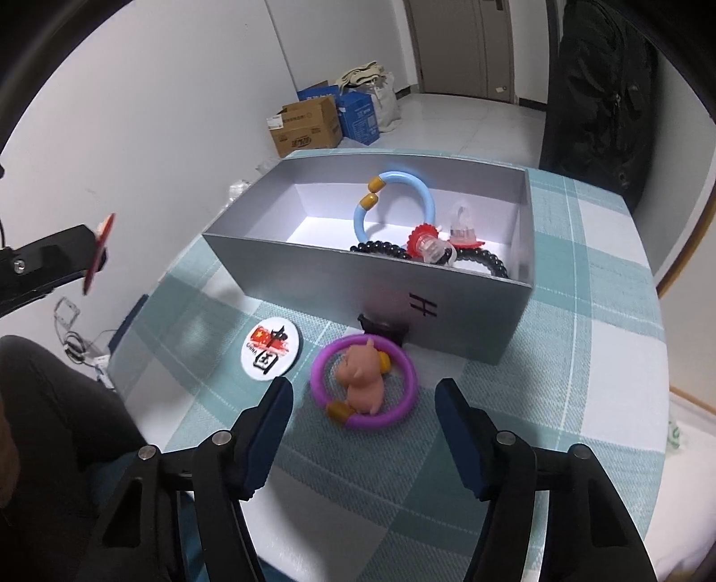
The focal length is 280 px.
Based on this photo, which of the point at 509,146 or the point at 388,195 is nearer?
the point at 388,195

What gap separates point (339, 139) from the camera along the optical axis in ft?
3.416

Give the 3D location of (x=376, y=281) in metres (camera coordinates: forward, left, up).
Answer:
(0.116, -0.004, 0.012)

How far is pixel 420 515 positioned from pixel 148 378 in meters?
0.217

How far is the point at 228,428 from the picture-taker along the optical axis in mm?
137

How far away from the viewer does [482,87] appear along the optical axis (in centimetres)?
156.2

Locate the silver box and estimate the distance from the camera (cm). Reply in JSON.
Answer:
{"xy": [358, 287], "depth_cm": 12.4}

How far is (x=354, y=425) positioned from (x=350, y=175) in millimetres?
166

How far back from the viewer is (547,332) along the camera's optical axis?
0.440 feet

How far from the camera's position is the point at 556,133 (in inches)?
12.04

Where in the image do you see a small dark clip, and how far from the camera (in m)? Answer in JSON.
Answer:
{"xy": [383, 327], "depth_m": 0.141}

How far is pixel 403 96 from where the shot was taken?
184.2cm

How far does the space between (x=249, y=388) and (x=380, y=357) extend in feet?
0.271

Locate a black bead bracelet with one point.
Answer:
[389, 251]

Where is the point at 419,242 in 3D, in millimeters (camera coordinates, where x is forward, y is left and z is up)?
(161, -32, 41)

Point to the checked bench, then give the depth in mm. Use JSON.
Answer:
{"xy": [582, 403], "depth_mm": 106}

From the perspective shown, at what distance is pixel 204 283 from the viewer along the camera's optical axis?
217 mm

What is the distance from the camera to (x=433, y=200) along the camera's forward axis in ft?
0.548

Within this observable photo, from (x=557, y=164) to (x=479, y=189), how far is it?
1.152 feet

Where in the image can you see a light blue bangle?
(396, 204)

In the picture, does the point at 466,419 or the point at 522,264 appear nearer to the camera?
the point at 466,419

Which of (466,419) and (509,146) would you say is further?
(509,146)

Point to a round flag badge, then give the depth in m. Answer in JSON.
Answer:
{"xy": [271, 344], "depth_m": 0.159}
